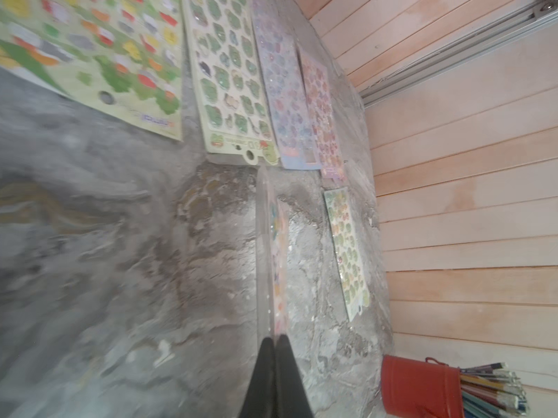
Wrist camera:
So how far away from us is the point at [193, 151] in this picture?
7.1 in
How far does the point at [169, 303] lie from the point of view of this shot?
5.8 in
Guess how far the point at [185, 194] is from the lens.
6.7 in
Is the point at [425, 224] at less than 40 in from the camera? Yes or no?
yes
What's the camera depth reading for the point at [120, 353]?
4.9 in
